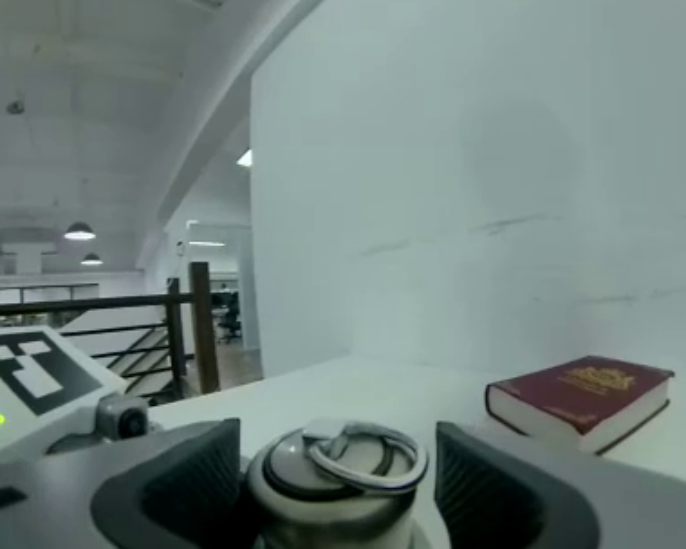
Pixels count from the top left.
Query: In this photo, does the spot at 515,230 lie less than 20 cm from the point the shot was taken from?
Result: no
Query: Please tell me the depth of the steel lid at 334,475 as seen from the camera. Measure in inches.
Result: ~3.0 in
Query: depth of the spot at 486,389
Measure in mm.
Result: ~329 mm
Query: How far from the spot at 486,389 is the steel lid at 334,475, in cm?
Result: ~33.4 cm
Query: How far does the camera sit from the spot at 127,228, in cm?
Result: ~399.2 cm
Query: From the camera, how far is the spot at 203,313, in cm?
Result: ~208.6 cm
